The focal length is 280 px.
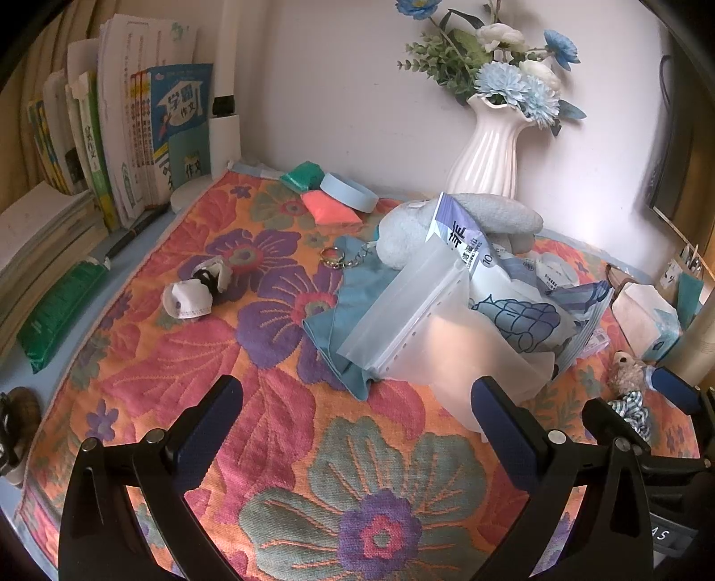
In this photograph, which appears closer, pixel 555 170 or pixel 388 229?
pixel 388 229

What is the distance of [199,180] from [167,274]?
9.23 inches

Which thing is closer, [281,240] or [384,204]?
[281,240]

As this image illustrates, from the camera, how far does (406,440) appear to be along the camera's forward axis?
13.1 centimetres

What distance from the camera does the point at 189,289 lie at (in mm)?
156

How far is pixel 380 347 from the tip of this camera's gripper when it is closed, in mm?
23

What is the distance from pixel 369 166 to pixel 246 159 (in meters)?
0.193

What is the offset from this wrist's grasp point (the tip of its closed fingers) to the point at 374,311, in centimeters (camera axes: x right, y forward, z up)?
(1.1, 1.6, 2.8)

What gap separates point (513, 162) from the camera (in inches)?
9.99

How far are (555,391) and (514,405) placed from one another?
0.131m

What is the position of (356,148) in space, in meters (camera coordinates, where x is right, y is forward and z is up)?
(0.003, 0.376, 0.231)

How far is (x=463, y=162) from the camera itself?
0.903ft

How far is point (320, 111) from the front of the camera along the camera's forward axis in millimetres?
339

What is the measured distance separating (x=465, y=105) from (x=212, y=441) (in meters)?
0.454

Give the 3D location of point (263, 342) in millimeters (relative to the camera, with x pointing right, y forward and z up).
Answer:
(-58, 165, -28)

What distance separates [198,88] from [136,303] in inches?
13.84

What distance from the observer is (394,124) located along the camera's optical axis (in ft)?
1.130

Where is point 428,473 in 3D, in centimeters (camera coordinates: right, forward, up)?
(3.8, 11.7, -9.0)

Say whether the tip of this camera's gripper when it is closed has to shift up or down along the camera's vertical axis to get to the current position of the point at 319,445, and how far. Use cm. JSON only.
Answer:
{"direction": "down", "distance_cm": 3.9}

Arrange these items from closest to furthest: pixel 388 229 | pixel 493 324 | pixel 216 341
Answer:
pixel 493 324, pixel 216 341, pixel 388 229

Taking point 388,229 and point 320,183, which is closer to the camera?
point 388,229

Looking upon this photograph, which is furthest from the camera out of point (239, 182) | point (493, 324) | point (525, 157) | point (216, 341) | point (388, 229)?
point (525, 157)

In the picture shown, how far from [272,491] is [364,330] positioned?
97 mm

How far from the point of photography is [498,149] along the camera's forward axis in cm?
24.5

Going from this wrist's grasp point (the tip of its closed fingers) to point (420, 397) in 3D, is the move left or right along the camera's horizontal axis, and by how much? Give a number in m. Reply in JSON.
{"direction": "right", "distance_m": 0.039}

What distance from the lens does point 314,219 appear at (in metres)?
0.289

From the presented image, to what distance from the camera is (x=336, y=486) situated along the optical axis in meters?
0.109
